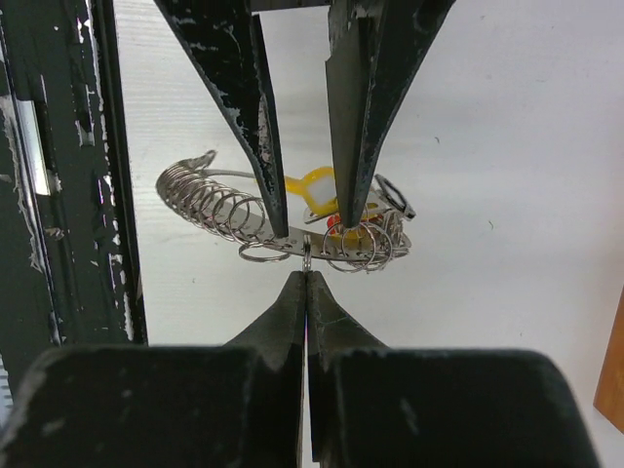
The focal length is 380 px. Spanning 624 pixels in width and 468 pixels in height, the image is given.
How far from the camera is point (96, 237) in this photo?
0.308m

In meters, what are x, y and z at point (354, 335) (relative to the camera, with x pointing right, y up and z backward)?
(0.009, -0.022, -0.084)

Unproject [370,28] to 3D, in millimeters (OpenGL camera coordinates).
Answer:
(13, 48, -87)

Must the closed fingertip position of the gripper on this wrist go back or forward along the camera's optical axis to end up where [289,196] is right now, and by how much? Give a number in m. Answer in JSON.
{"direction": "forward", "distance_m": 0.162}

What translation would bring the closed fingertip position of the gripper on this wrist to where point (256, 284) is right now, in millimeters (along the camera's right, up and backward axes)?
(-47, -26, -186)

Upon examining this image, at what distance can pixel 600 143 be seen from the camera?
0.323 meters

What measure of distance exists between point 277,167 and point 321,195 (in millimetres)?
200

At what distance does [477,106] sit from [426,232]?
110 millimetres

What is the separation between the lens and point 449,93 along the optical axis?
0.299 meters

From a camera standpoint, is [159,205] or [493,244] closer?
[159,205]

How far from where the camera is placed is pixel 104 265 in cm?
31.6

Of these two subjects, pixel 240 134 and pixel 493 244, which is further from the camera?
pixel 493 244

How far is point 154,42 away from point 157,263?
17.1 cm

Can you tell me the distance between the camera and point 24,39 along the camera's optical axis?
10.24 inches

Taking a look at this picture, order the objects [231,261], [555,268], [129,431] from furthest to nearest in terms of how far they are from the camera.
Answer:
[555,268] > [231,261] > [129,431]

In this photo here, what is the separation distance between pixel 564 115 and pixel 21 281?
469 mm

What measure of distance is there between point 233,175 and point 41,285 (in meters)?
0.185

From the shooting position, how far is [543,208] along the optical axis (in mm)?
337

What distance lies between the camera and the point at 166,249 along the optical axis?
0.319m

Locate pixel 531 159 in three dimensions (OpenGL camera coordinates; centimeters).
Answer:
(18.8, 6.5, -32.2)

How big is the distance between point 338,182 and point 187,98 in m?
0.199

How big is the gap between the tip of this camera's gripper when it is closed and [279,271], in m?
0.186

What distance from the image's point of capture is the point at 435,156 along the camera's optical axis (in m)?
0.314

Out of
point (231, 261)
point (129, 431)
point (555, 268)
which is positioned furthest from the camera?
point (555, 268)

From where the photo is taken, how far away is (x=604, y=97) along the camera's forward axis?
0.311 metres

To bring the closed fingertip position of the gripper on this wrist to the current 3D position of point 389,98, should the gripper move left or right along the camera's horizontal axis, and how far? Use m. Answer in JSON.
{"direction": "right", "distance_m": 0.022}
